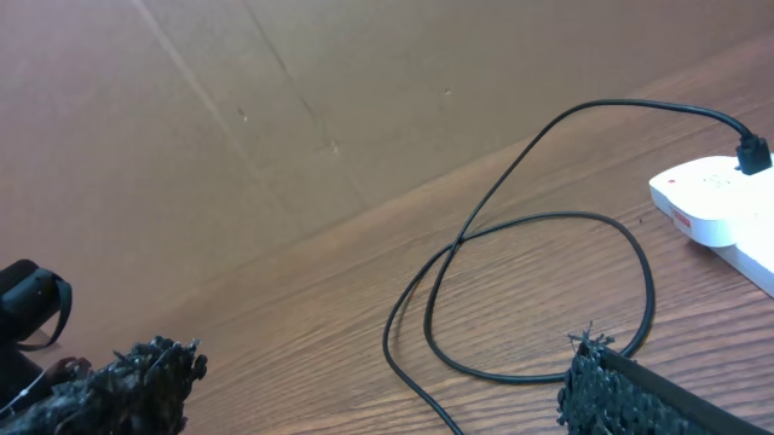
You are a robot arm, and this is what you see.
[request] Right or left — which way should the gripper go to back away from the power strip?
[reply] Left
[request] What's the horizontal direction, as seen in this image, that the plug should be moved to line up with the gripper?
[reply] Left
